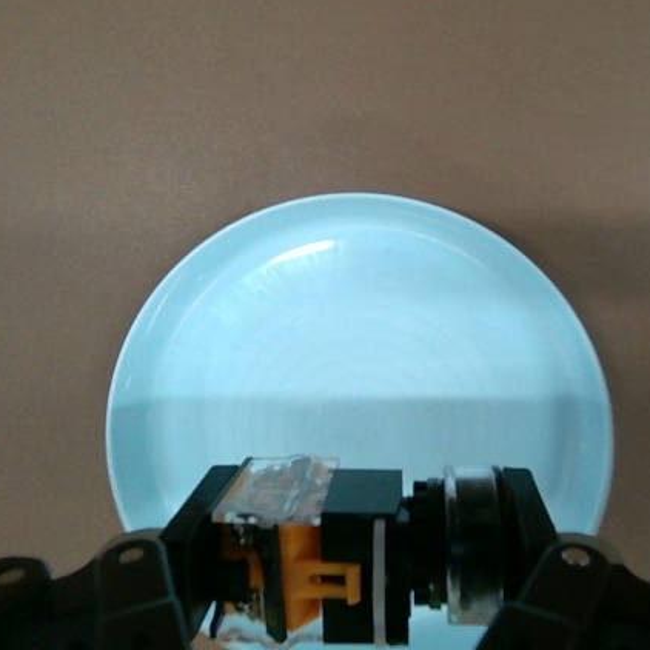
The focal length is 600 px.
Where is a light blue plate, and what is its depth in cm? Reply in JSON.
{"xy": [365, 330], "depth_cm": 22.7}
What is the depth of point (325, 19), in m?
0.222
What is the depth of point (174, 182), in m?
0.229
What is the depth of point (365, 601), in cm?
12.3
